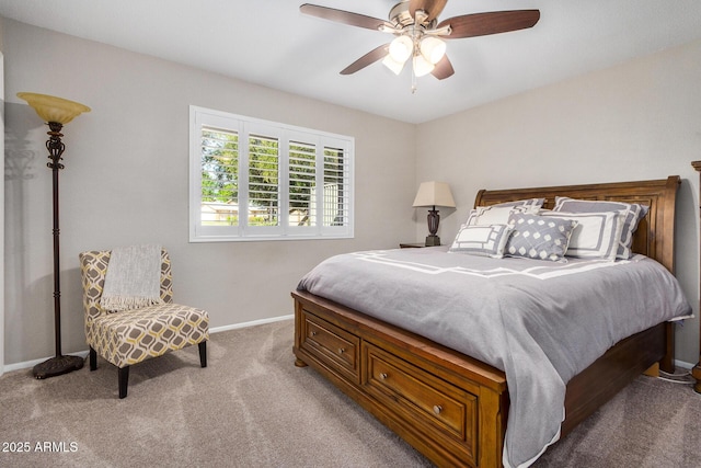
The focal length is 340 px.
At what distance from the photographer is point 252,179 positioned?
3.44 metres

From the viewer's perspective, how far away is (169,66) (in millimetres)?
3020

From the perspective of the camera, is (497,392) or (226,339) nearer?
(497,392)

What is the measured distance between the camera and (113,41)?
2.69m

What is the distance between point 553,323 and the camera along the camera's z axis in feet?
4.63

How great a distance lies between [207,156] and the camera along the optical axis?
3219mm

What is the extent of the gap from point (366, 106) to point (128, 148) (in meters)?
2.56

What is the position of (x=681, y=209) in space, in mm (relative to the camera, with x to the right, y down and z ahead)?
(2581, -188, 2637)

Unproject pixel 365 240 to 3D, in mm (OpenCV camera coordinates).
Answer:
(191, 85, 4379)

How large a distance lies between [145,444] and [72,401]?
2.49 ft

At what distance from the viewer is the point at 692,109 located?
257 centimetres

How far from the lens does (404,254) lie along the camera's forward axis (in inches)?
103

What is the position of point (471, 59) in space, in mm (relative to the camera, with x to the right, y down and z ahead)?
(1034, -1488, 2893)

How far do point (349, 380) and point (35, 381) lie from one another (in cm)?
211

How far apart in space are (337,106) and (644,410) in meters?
3.80

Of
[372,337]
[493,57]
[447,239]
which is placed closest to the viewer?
[372,337]

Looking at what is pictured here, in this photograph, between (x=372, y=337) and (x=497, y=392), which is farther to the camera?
(x=372, y=337)

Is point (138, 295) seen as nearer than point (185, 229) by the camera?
Yes

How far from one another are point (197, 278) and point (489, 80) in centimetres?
340

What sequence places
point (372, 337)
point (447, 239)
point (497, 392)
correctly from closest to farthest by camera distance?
1. point (497, 392)
2. point (372, 337)
3. point (447, 239)

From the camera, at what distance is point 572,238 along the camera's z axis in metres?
2.59

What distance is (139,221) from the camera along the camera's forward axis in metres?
2.91

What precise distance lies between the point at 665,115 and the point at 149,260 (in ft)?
13.9
